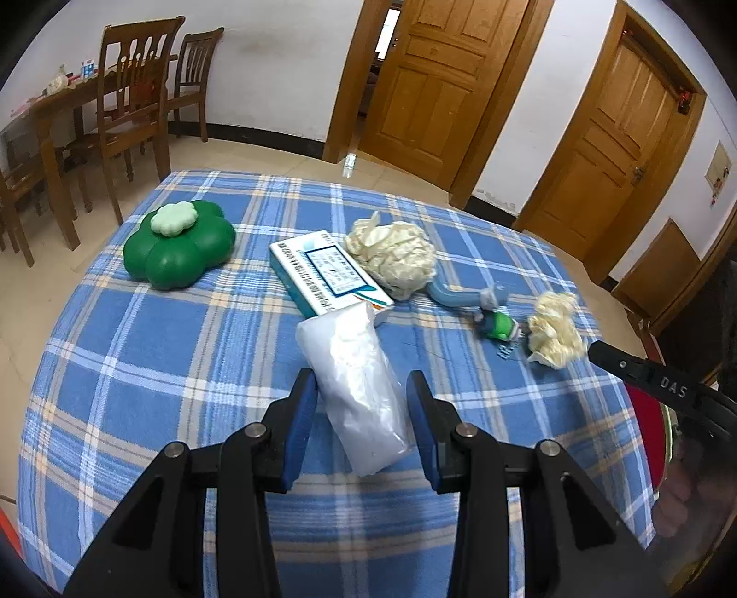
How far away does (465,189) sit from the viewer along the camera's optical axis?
1596mm

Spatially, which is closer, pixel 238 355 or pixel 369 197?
pixel 238 355

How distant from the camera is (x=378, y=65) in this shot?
154.3cm

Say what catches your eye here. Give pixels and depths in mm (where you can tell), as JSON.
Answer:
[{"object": "blue plaid cloth", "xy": [138, 359], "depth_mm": 131}, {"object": "cluttered wooden table", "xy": [51, 104]}]

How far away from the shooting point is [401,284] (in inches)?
7.50

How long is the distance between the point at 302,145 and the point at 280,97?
0.380m

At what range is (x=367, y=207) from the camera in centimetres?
29.7

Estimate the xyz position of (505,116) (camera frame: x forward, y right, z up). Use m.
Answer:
(1.186, 0.790, 1.054)

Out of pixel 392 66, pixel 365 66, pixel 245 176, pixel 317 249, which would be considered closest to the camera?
pixel 317 249

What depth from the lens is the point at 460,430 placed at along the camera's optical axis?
0.238 feet

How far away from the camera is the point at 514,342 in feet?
0.713

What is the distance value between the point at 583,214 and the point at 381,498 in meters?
2.344

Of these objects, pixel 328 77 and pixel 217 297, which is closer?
pixel 217 297

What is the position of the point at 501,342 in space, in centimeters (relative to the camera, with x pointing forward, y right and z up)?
(21.4, 11.3, -3.2)

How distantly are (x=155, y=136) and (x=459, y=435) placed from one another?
1536 mm

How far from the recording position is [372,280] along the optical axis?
0.193m

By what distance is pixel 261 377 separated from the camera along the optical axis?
150mm

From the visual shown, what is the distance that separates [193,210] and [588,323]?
0.432m
